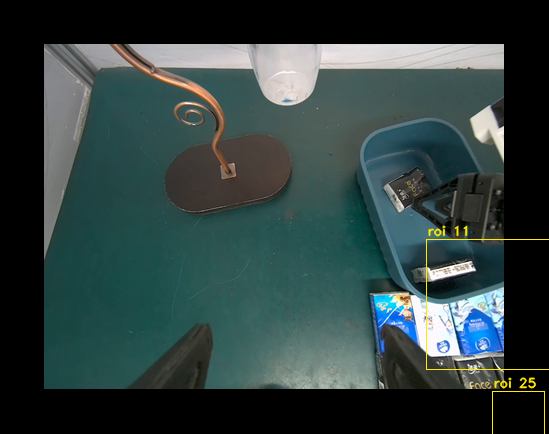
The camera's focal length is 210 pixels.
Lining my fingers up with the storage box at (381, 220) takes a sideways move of 115 millimeters right.
